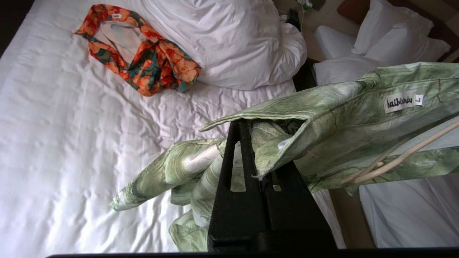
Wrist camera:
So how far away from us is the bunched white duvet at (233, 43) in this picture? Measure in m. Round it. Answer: The bunched white duvet at (233, 43) sits about 0.91m away.
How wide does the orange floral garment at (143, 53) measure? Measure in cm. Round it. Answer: About 22cm across.
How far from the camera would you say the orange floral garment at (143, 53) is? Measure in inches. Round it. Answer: 31in.
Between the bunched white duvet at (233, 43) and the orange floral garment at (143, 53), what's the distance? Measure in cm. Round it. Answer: Roughly 34cm.
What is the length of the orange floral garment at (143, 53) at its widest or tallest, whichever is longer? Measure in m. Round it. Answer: close to 0.45m
